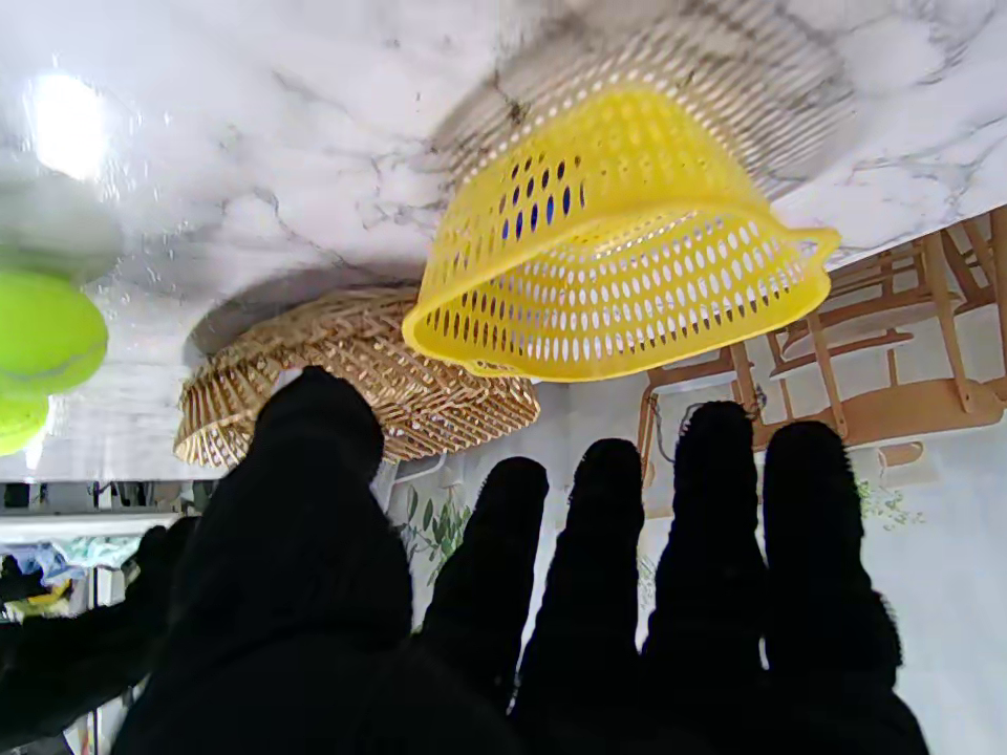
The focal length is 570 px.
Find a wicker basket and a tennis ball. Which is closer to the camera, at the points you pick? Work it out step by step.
Wicker basket: pixel (449, 410), depth ≈ 52.0 cm
Tennis ball: pixel (20, 321), depth ≈ 26.6 cm
Depths: 26.6 < 52.0
Closer: tennis ball
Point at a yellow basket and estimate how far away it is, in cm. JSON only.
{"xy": [617, 263], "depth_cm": 32.9}
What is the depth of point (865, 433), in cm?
62.7
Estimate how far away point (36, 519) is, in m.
1.369
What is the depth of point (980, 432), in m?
0.565
